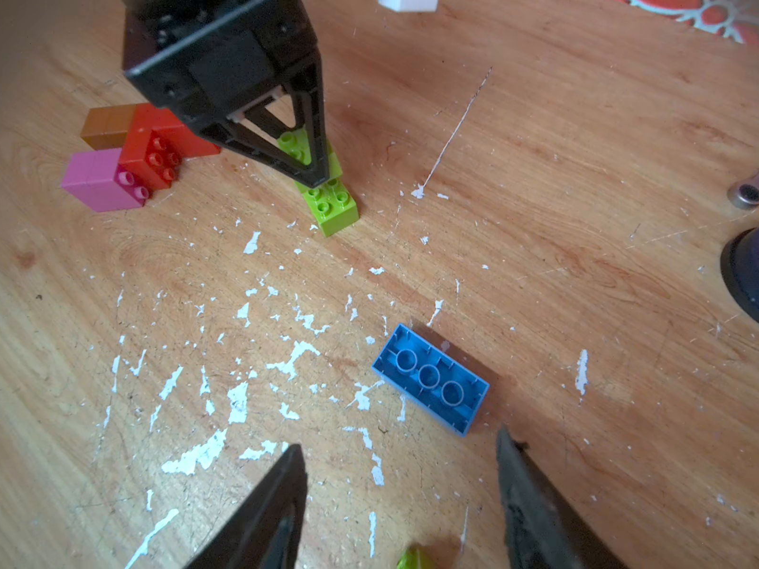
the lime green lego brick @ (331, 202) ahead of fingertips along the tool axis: 19.8 centimetres
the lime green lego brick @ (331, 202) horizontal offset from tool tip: left 6.1 centimetres
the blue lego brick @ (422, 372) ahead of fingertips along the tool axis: 10.6 centimetres
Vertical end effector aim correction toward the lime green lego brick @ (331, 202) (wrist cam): up
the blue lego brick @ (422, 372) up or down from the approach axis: down
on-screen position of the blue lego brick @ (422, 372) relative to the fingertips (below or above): above
